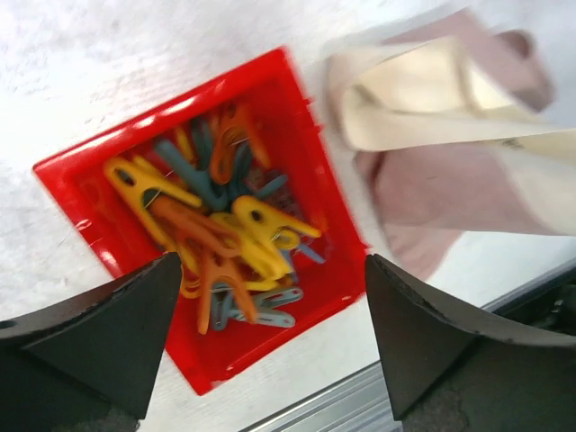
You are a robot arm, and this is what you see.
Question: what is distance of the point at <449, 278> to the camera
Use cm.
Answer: approximately 33.5 centimetres

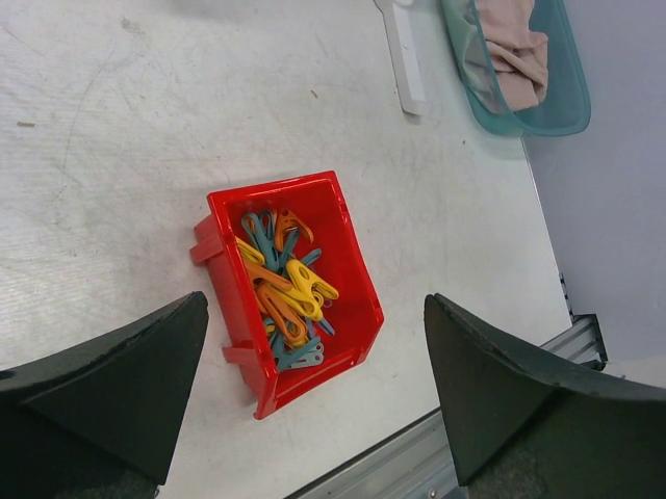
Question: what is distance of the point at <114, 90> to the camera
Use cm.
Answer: approximately 34.3 centimetres

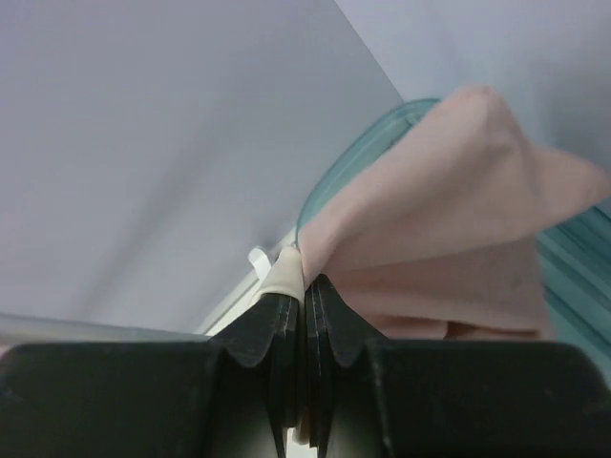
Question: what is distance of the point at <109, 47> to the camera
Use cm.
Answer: approximately 33.9 centimetres

